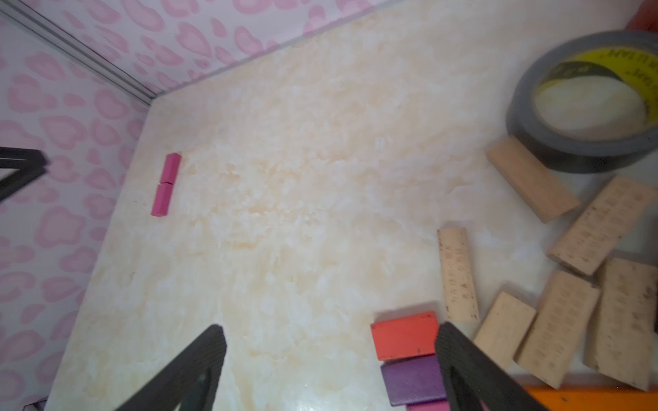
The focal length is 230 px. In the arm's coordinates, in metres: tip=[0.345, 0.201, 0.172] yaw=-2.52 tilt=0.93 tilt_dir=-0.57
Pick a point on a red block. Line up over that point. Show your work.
Red block: pixel (404, 336)
Spot straight below the gripper: (395, 318)
Offset right in the image ≈ 0.006 m
Offset up in the image ≈ -0.014 m
Image right, in the arm's axes = (cos(yaw), sin(yaw)) = (cos(-2.52), sin(-2.52)) = (-0.813, -0.582)
Image up, in the arm's axes = (-sin(yaw), cos(yaw)) = (0.582, -0.813)
Move = offset right × image right + offset up × image up = 0.006 × (-0.813, -0.582) + (-0.014) × (0.582, -0.813) = (-0.013, 0.008) m
Target = tip + move = (0.345, 0.201) + (-0.013, 0.008) = (0.332, 0.209) m
Length of the move = √((-0.013)² + 0.008²) = 0.015 m
Lined up already (within 0.02 m)? 0.015 < 0.02, so yes
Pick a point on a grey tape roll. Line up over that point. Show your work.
Grey tape roll: pixel (584, 106)
Spot straight below the gripper: (395, 318)
Offset right in the image ≈ 0.184 m
Offset up in the image ≈ 0.171 m
Image right, in the arm's axes = (cos(yaw), sin(yaw)) = (cos(-2.52), sin(-2.52)) = (-0.813, -0.582)
Image up, in the arm's axes = (-sin(yaw), cos(yaw)) = (0.582, -0.813)
Move = offset right × image right + offset up × image up = 0.184 × (-0.813, -0.582) + 0.171 × (0.582, -0.813) = (-0.050, -0.246) m
Target = tip + move = (0.345, 0.201) + (-0.050, -0.246) = (0.295, -0.045) m
Length of the move = √((-0.050)² + (-0.246)²) = 0.251 m
Lined up already (within 0.02 m)? 0.251 ≥ 0.02, so no
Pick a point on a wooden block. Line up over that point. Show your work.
Wooden block: pixel (531, 177)
Spot straight below the gripper: (395, 318)
Offset right in the image ≈ 0.128 m
Offset up in the image ≈ 0.110 m
Image right, in the arm's axes = (cos(yaw), sin(yaw)) = (cos(-2.52), sin(-2.52)) = (-0.813, -0.582)
Image up, in the arm's axes = (-sin(yaw), cos(yaw)) = (0.582, -0.813)
Move = offset right × image right + offset up × image up = 0.128 × (-0.813, -0.582) + 0.110 × (0.582, -0.813) = (-0.040, -0.164) m
Target = tip + move = (0.345, 0.201) + (-0.040, -0.164) = (0.305, 0.037) m
Length of the move = √((-0.040)² + (-0.164)²) = 0.169 m
Lined up already (within 0.02 m)? 0.169 ≥ 0.02, so no
